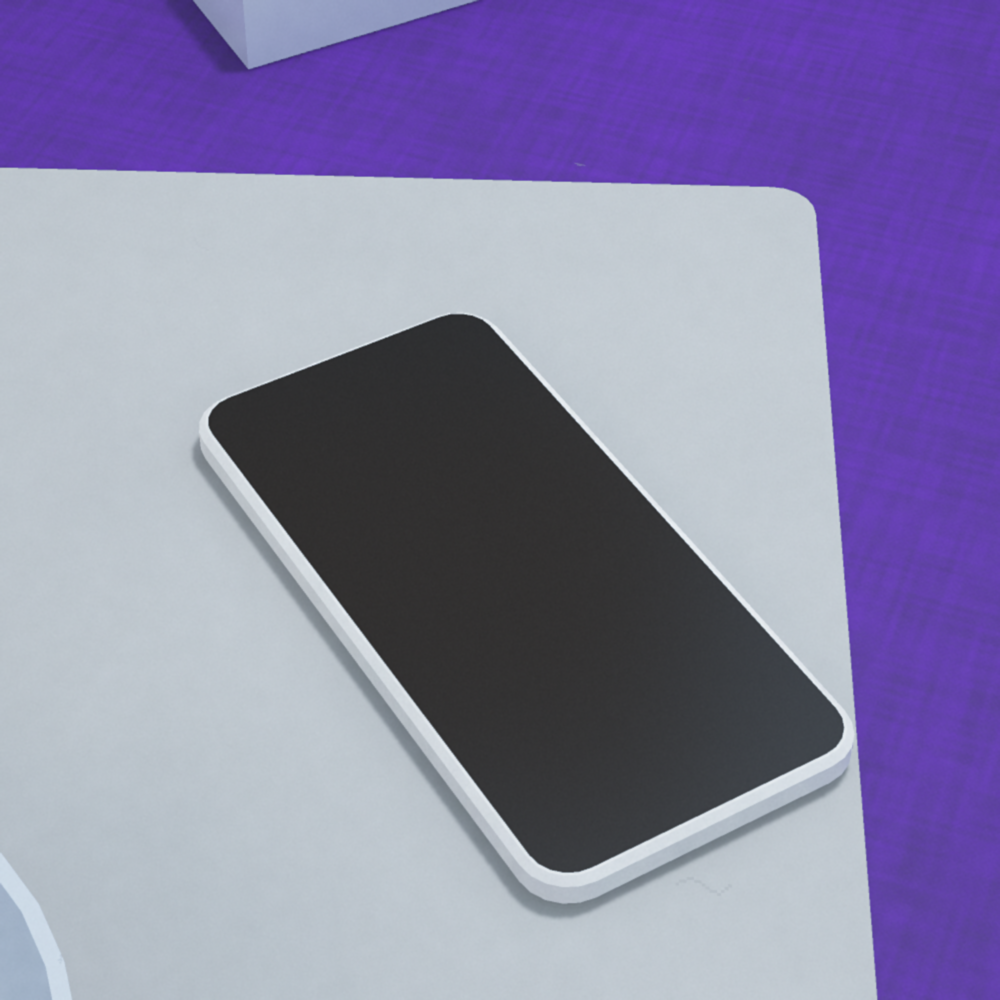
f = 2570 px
Where along the depth axis is the spot at pixel x=369, y=388, counting from the camera?
Answer: The camera is 56.5 cm from the spot at pixel x=369, y=388.
Could you work out the distance between the spot at pixel x=369, y=388 and the phone at x=524, y=606?
Answer: The distance is about 7.3 cm.
what is distance of the phone at x=524, y=606 to the camera
Answer: Close to 51.8 cm.
Depth to the spot at pixel x=543, y=610, please.
Answer: It's roughly 51.8 cm from the lens.
